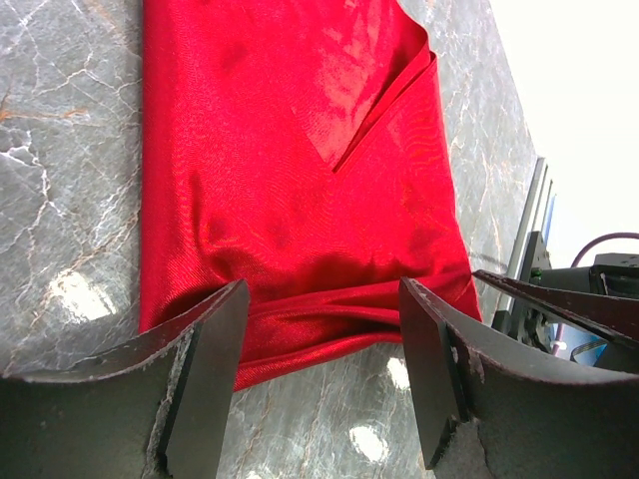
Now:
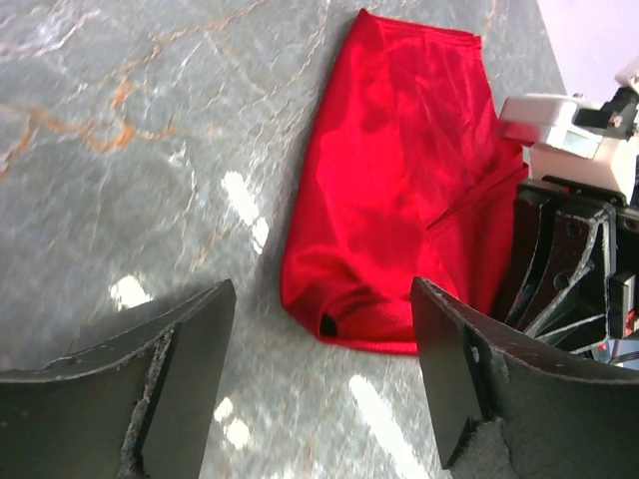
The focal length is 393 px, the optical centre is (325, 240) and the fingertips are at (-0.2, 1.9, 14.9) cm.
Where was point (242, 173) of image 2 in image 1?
[123, 170]
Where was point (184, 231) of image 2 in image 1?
[31, 252]
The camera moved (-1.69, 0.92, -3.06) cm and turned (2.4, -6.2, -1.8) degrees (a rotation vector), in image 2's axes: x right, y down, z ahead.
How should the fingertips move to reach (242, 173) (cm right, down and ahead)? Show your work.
In image 1: (123, 170)
Lens distortion: small
With the camera's turn undone = (123, 170) rotated by (-2.4, 6.2, 1.8) degrees = (177, 184)
Shift in x = 177 − 242 = -65 px
Pixels from centre = 177 − 325 = -148 px
Depth = (focal length × move right − pixels from centre × move ahead) ÷ shift = (393 × (-1.69) − (-148) × (-3.06)) ÷ (-65) = (-664.17 − 452.88) ÷ (-65) = -1117.05 ÷ (-65) = 17.2 cm
Right of the camera = (x − centre x) × depth ÷ focal length = (242 − 325) × 17.2 ÷ 393 = -3.6 cm
Down from the camera = (y − centre y) × depth ÷ focal length = (173 − 240) × 17.2 ÷ 393 = -2.9 cm
Offset = (right, down, depth) − fingertips = (-3.6, -2.9, 17.2) − (-0.2, 1.9, 14.9) = (-3.4, -4.8, 2.3) cm
Between the fingers? no
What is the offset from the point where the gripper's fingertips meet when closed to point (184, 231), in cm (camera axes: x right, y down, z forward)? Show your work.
In image 1: (31, 252)
Lens distortion: small
With the camera's turn undone = (31, 252) rotated by (-2.4, 6.2, 1.8) degrees = (92, 259)
Shift in x = 92 − 184 = -92 px
Pixels from centre = 92 − 325 = -233 px
Depth = (focal length × move right − pixels from centre × move ahead) ÷ shift = (393 × (-1.69) − (-233) × (-3.06)) ÷ (-92) = (-664.17 − 712.98) ÷ (-92) = -1377.15 ÷ (-92) = 15.0 cm
Right of the camera = (x − centre x) × depth ÷ focal length = (184 − 325) × 15.0 ÷ 393 = -5.4 cm
Down from the camera = (y − centre y) × depth ÷ focal length = (231 − 240) × 15.0 ÷ 393 = -0.3 cm
Offset = (right, down, depth) − fingertips = (-5.4, -0.3, 15.0) − (-0.2, 1.9, 14.9) = (-5.2, -2.2, 0.1) cm
Between the fingers? no
